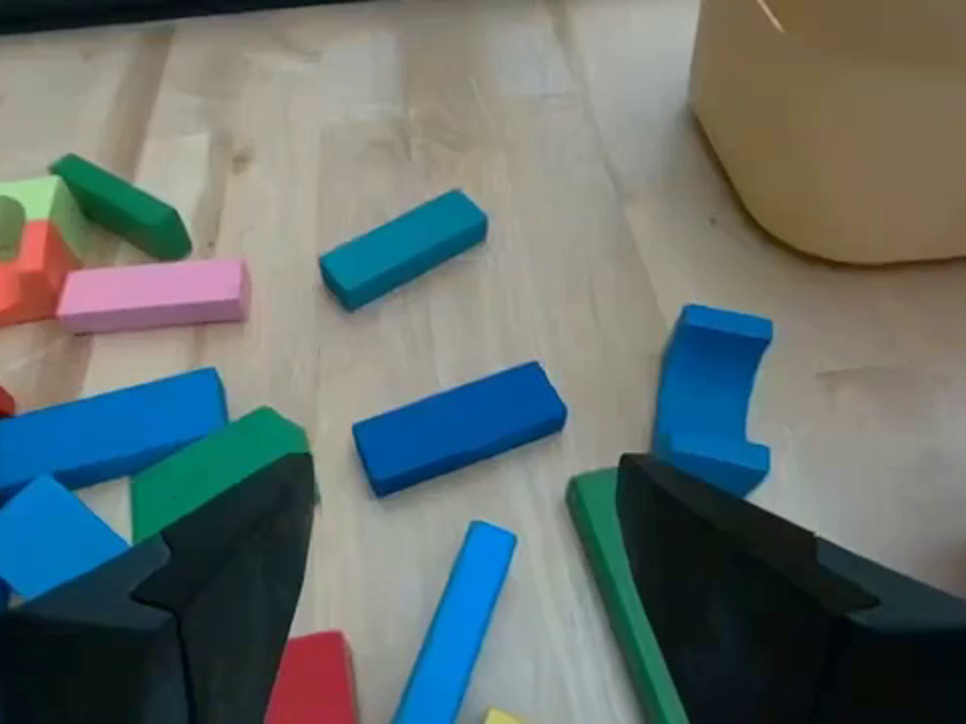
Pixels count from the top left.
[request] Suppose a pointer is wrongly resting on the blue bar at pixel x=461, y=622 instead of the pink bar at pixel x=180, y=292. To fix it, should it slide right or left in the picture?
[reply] left
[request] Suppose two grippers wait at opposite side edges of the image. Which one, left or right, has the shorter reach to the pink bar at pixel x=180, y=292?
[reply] left
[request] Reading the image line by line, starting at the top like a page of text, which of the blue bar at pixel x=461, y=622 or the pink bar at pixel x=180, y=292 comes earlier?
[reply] the pink bar
